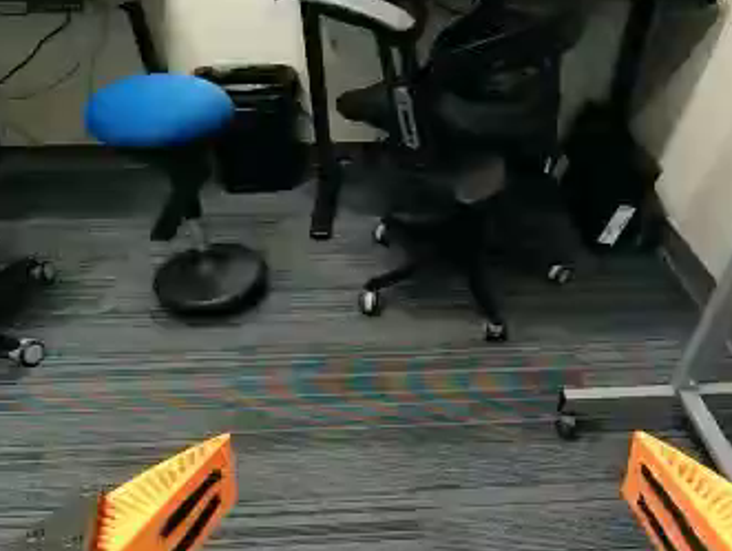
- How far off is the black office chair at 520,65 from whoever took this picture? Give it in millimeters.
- About 1150 mm.
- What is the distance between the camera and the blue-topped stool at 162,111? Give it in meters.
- Its depth is about 1.217 m.
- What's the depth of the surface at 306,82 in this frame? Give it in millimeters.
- It's 2145 mm away.
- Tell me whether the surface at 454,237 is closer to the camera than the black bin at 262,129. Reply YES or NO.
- YES
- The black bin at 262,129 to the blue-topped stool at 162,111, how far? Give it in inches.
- Approximately 33.9 in.
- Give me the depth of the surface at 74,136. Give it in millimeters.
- About 2331 mm.
